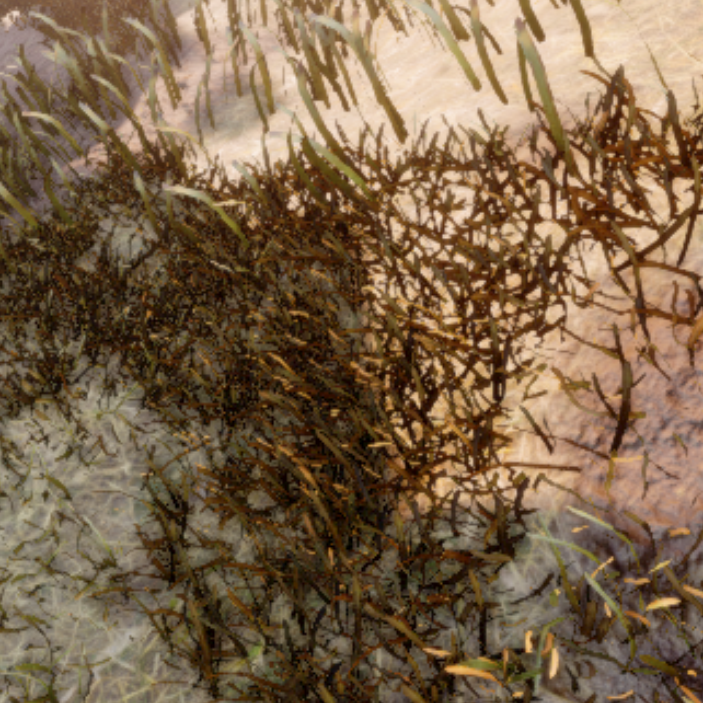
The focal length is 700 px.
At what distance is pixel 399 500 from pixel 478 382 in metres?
0.72

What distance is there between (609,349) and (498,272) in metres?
0.76

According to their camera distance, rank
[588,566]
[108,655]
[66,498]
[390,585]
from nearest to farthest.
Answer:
[588,566], [390,585], [108,655], [66,498]

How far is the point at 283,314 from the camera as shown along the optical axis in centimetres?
490

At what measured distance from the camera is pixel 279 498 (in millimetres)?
4063

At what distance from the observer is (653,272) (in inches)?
137

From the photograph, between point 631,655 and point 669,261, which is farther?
point 669,261

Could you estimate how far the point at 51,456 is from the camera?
4.96 metres

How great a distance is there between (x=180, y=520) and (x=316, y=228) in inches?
89.3

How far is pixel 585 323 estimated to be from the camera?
357cm

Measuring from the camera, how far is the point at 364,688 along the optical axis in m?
2.87

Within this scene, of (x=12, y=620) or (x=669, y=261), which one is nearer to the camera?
(x=669, y=261)

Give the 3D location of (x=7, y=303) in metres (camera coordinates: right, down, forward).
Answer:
(-3.23, -0.45, 6.09)

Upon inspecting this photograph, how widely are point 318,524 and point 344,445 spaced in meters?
0.62

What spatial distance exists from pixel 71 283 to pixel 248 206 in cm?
187

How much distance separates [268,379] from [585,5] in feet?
12.3

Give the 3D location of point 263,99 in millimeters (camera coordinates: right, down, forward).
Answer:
(-1025, -2874, 7755)

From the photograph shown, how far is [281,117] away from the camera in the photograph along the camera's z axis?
7.37 metres

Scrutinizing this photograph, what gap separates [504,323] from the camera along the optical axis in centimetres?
392

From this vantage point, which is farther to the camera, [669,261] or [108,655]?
[108,655]

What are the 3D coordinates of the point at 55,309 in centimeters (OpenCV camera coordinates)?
(-247, -35, 548)

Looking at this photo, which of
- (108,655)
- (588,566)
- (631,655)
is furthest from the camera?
(108,655)

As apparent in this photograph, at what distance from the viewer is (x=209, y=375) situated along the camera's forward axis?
4.87 m
